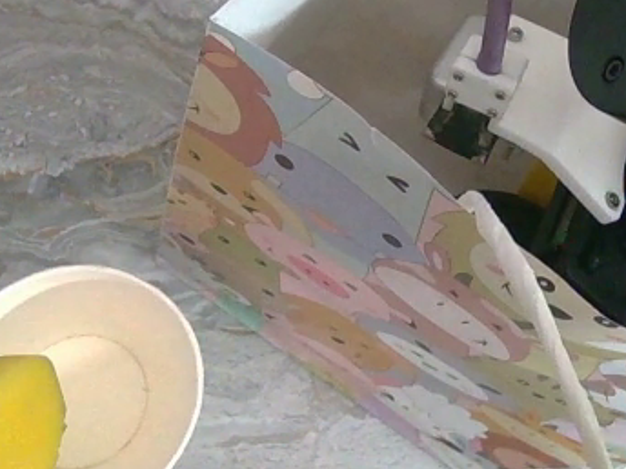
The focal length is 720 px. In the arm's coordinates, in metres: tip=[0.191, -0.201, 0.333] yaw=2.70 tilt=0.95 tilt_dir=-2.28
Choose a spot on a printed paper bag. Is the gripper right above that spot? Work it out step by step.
Printed paper bag: pixel (326, 237)
Spot straight below the gripper: (181, 453)
Gap right in the image ≈ 0.022 m
Gap up in the image ≈ 0.062 m
Image right, in the arm's axes = (cos(yaw), sin(yaw)) = (cos(2.70), sin(2.70)) = (-0.904, 0.427)
Image up, in the arm's axes = (-sin(yaw), cos(yaw)) = (-0.427, -0.904)
Move = gap right * image right + gap up * image up = 0.022 * (-0.904, 0.427) + 0.062 * (-0.427, -0.904) = (-0.046, -0.047) m
Goal = tip + move = (0.191, -0.201) + (-0.046, -0.047) = (0.145, -0.248) m
Length of the move = sqrt((-0.046)^2 + (-0.047)^2) = 0.066 m
Lined up (within 0.02 m)? 0.066 >= 0.02, so no
